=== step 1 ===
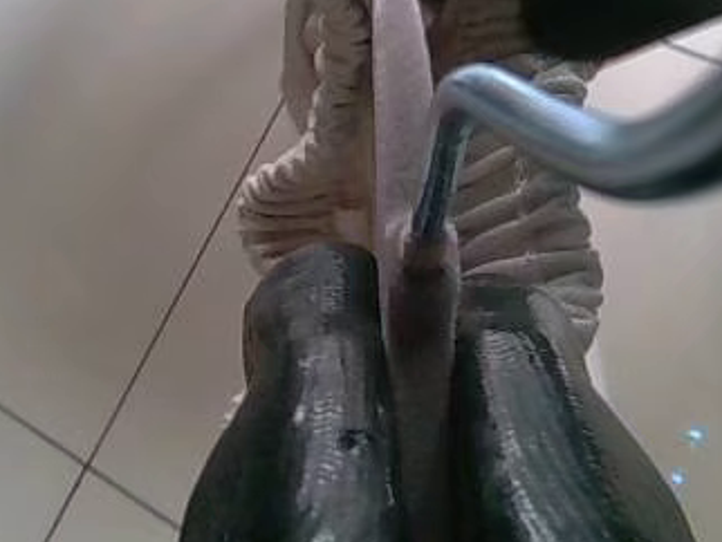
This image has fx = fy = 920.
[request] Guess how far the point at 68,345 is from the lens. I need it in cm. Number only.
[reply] 85.3
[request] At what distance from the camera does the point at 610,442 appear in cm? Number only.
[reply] 7.0
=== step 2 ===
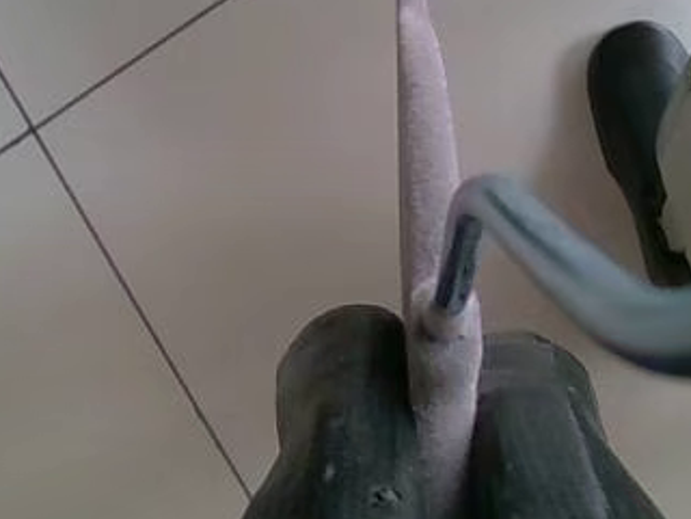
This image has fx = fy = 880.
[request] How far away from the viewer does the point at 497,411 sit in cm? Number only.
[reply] 7.5
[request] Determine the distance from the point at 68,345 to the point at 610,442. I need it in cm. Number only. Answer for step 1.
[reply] 83.9
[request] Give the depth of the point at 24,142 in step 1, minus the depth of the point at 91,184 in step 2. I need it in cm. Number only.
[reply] 21.3
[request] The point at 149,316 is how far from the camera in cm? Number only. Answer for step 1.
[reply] 84.0
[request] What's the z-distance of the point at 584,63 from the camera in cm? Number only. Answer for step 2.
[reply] 56.6
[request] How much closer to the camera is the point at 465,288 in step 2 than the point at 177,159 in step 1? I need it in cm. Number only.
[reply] 76.7
